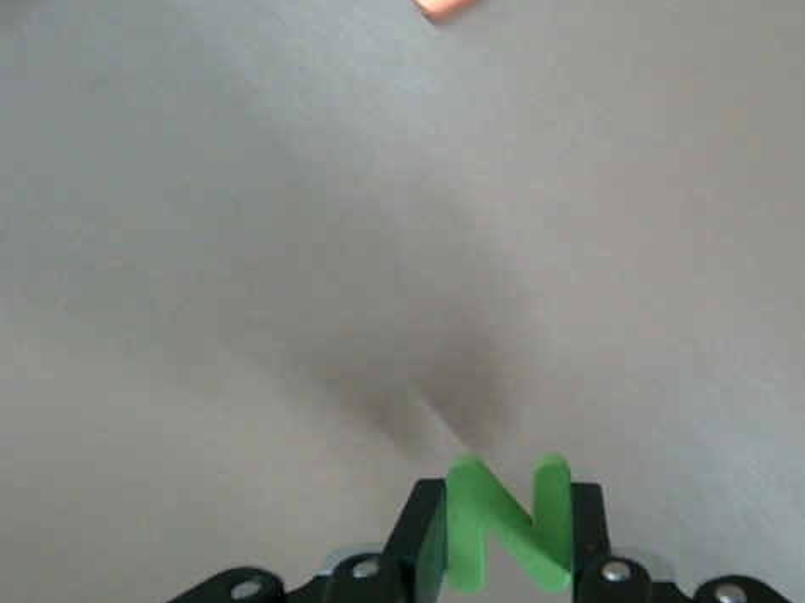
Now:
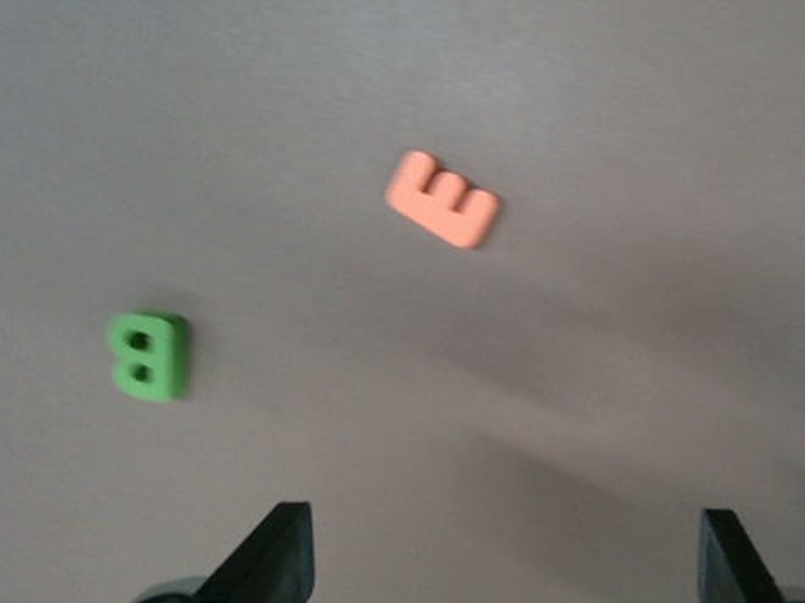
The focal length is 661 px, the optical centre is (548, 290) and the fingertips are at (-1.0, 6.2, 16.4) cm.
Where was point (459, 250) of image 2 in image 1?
[418, 11]
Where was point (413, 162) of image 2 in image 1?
out of view
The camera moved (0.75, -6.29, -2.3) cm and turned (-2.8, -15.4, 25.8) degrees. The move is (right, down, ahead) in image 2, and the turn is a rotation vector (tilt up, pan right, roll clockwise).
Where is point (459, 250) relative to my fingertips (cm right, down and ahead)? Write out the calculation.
Match in image 1: (418, 11)
Lens distortion: small
Corrected for the turn = (418, 11) rotated by (2.8, 15.4, -25.8) degrees = (478, 30)
Shift in y = 30 - 250 = -220 px
Pixels from centre = 30 - 290 = -260 px
Depth = (focal length * move down - pixels from centre * move ahead) / shift = (661 * (-6.29) - (-260) * (-2.3)) / (-220) = (-4157.69 - 598) / (-220) = -4755.69 / (-220) = 21.6 cm
Right of the camera = (x - centre x) * depth / focal length = (459 - 548) * 21.6 / 661 = -2.9 cm
Down from the camera = (y - centre y) * depth / focal length = (250 - 290) * 21.6 / 661 = -1.3 cm
From the fingertips = (right, down, depth) - fingertips = (-2.9, -1.3, 21.6) - (-1.0, 6.2, 16.4) = (-1.9, -7.5, 5.2) cm
Would closing now pinch that exact spot? no
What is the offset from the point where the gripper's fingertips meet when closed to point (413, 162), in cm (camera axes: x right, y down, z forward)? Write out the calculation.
Match in image 1: out of view, so can't triangulate
Depth ≈ 20.9 cm
Right of the camera = (x - centre x) * depth / focal length = (413 - 548) * 20.9 / 661 = -4.3 cm
Down from the camera = (y - centre y) * depth / focal length = (162 - 290) * 20.9 / 661 = -4.0 cm
From the fingertips = (right, down, depth) - fingertips = (-4.3, -4.0, 20.9) - (-1.0, 6.2, 16.4) = (-3.3, -10.2, 4.5) cm
Would closing now pinch that exact spot? no
